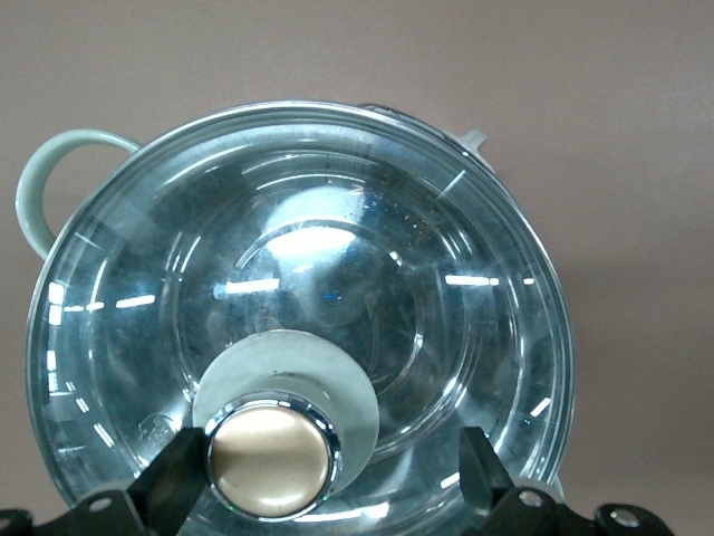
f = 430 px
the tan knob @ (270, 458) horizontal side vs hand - Left
